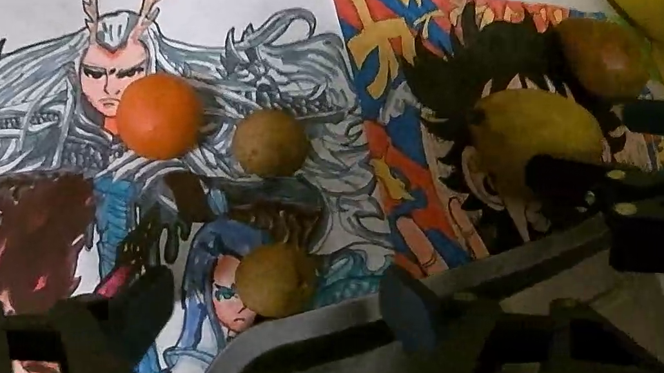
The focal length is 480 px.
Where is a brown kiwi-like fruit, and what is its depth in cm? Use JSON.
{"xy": [274, 280], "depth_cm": 15.8}
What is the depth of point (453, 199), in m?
0.215
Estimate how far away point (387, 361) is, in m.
0.178
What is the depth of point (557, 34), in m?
0.278
